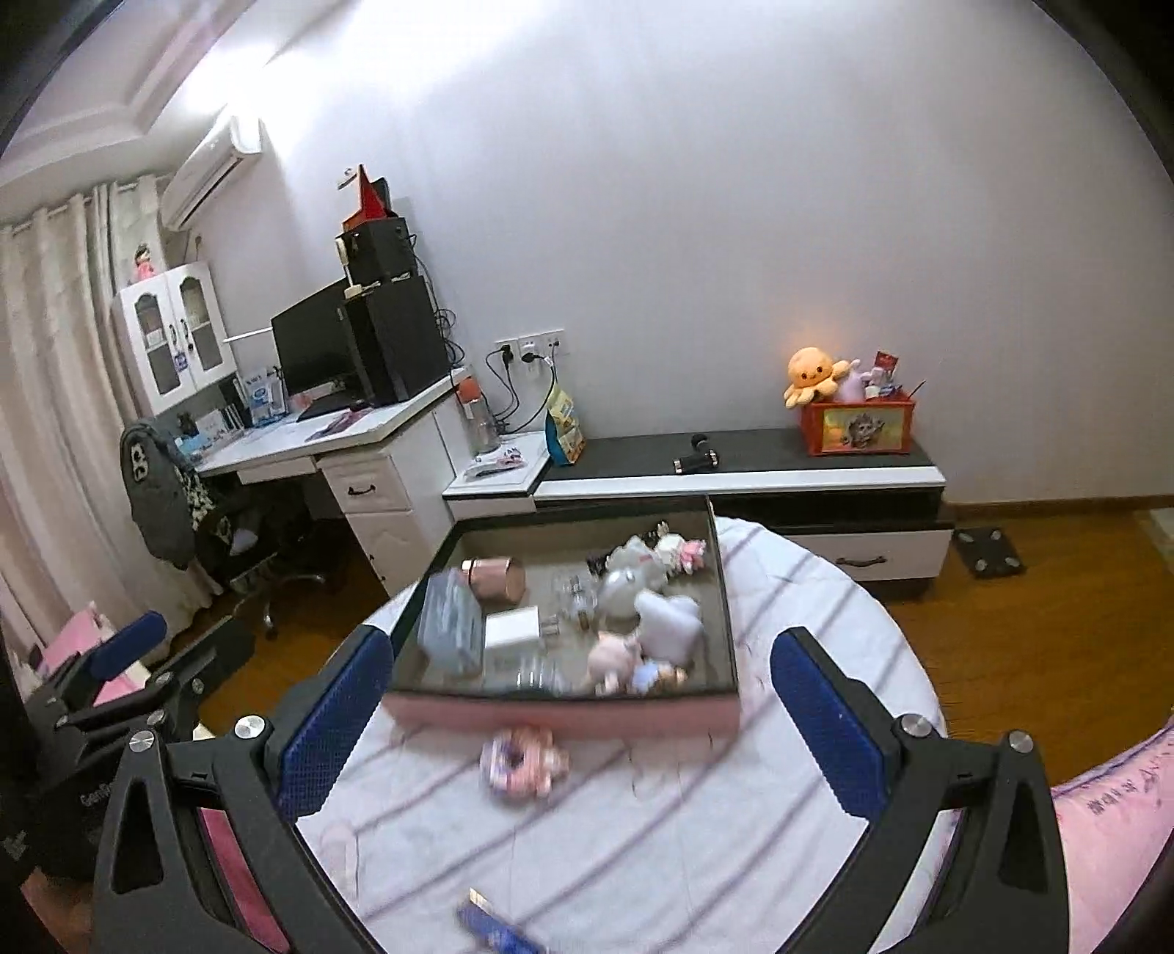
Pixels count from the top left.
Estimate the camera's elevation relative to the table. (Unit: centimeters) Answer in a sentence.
It's 29.5 cm up.
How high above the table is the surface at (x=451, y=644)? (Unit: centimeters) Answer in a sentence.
Its height is 4.1 cm.
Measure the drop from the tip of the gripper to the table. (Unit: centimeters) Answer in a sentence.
I'd estimate 19.8 cm.
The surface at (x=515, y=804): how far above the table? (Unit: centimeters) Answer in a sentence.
It's 0.0 cm up.
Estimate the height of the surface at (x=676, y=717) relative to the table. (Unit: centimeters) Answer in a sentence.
Its height is 2.7 cm.
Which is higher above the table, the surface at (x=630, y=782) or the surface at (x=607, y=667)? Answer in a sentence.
The surface at (x=607, y=667) is higher.
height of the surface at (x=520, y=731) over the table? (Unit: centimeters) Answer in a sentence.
Its height is 1.7 cm.
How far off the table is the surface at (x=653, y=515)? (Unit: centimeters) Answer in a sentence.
It's 3.4 cm up.
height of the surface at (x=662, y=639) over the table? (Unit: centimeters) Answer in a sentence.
Its height is 3.6 cm.
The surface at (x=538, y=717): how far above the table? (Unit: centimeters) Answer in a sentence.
Its height is 2.9 cm.
